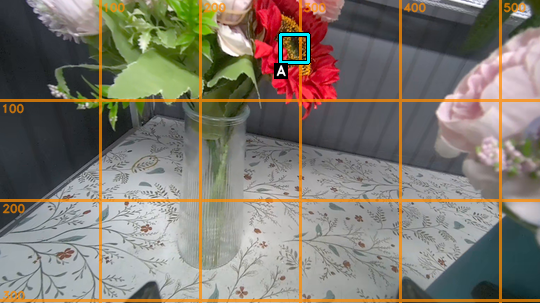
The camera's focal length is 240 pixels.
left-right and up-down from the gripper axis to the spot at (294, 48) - Right 16 mm, up 76 mm.
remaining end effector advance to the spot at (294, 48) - 140 mm.
